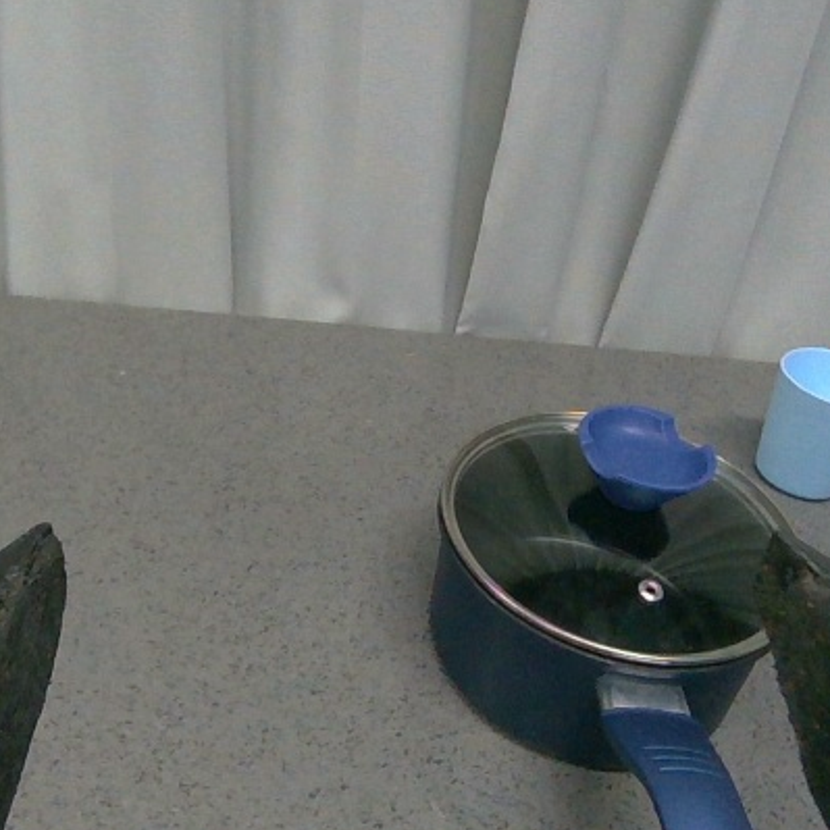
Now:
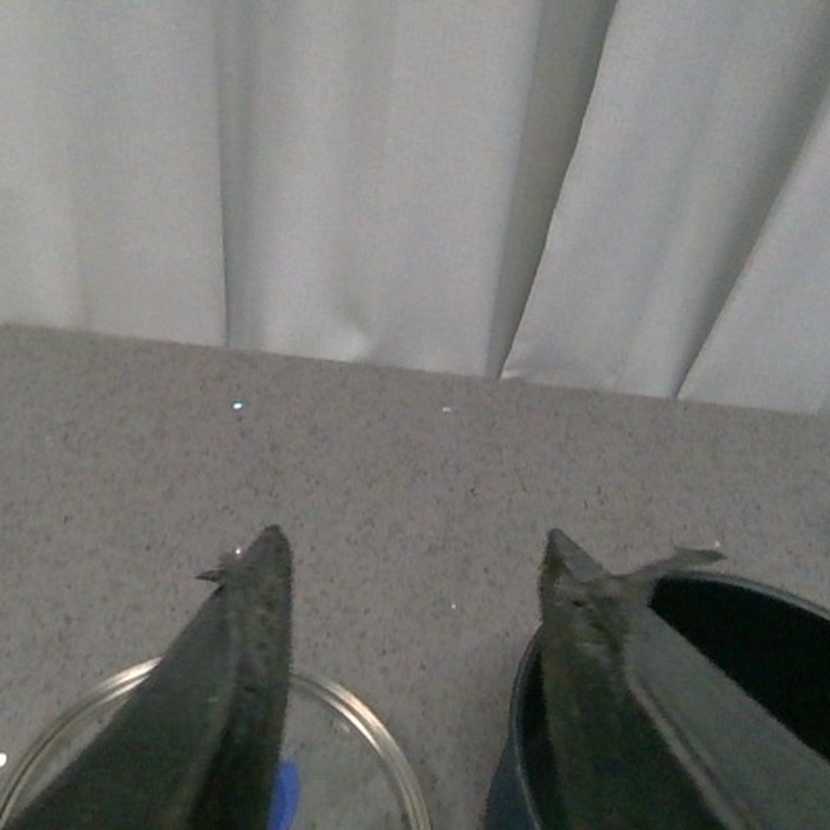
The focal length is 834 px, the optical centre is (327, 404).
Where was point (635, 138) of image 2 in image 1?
[544, 133]
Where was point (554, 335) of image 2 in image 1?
[495, 295]
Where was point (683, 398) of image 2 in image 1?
[602, 346]
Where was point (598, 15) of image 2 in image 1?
[512, 43]
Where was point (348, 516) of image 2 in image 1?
[332, 425]
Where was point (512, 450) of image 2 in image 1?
[462, 382]
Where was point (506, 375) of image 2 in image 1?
[459, 330]
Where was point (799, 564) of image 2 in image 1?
hidden
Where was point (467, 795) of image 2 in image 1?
[419, 590]
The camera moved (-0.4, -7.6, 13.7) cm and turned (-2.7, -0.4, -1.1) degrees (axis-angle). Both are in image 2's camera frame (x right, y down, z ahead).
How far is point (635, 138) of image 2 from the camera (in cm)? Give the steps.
Same point in image 1: (544, 133)
Lens distortion: small
Corrected for the turn = (544, 133) rotated by (2.7, 0.4, 1.1) degrees = (560, 93)
Disparity in x = 560 − 635 = -75 px
Pixels from centre = 560 − 327 = 233 px
Depth = (focal length × move right − pixels from centre × move ahead) / disparity = (834 × (-0.4) − 233 × 13.7) / (-75) = (-333.6 − 3192.1) / (-75) = -3525.7 / (-75) = 47.0 cm
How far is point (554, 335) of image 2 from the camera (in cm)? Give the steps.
Same point in image 1: (495, 295)
Lens distortion: small
Corrected for the turn = (495, 295) rotated by (2.7, 0.4, 1.1) degrees = (505, 258)
Disparity in y = 258 − 335 = -77 px
Pixels from centre = 258 − 404 = -146 px
Depth = (focal length × move down − pixels from centre × move ahead) / disparity = (834 × (-7.6) − (-146) × 13.7) / (-77) = (-6338.4 − (-2000.2)) / (-77) = -4338.2 / (-77) = 56.3 cm
